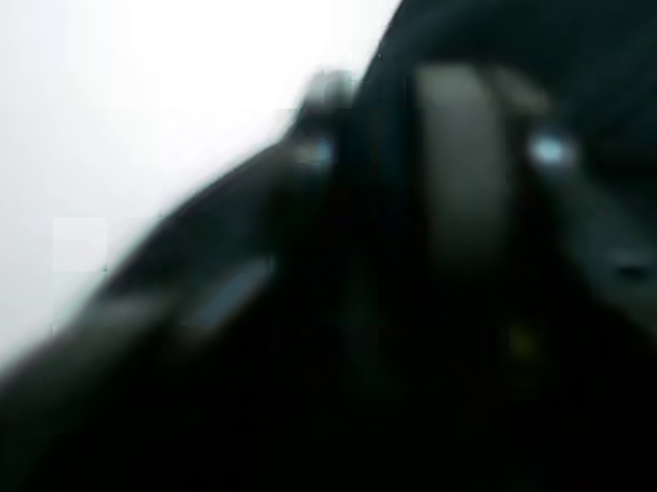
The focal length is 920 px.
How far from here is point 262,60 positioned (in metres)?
0.170

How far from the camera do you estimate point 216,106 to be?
6.49 inches

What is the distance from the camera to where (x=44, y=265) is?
150mm

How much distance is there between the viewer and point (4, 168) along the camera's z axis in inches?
6.06

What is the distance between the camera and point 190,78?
166 mm

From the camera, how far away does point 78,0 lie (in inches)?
6.55

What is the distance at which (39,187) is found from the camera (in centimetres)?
15.4

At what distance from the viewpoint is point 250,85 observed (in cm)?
16.7

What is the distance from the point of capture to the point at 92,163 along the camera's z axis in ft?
0.516
